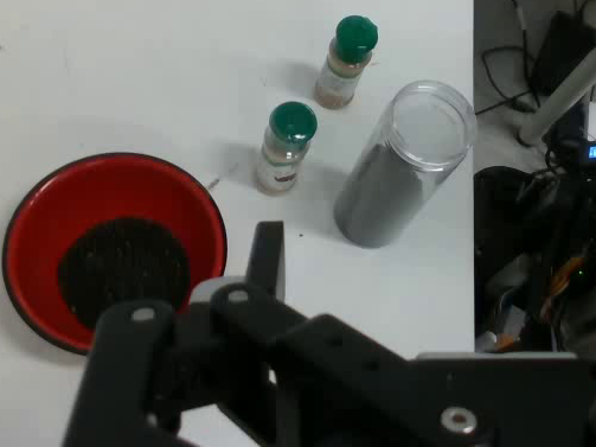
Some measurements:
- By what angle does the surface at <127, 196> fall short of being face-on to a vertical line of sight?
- 58 deg
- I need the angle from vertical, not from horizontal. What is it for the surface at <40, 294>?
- 28 deg
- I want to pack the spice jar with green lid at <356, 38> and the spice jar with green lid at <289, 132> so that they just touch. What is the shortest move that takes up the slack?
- 6.9 centimeters
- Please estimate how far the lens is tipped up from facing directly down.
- 22 deg
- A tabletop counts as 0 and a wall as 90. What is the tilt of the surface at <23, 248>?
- 63 deg
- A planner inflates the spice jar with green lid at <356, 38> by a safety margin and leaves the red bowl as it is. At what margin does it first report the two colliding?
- 15.7 centimeters
